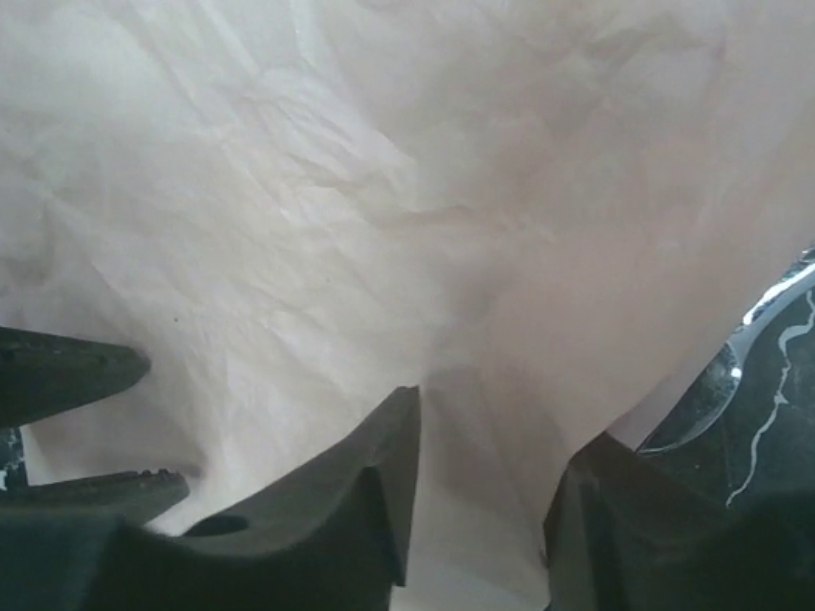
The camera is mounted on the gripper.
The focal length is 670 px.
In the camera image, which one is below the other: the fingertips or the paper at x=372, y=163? The fingertips
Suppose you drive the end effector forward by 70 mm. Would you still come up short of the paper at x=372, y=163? No
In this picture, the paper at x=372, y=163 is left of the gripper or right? Left
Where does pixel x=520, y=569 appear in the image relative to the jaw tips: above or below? Below
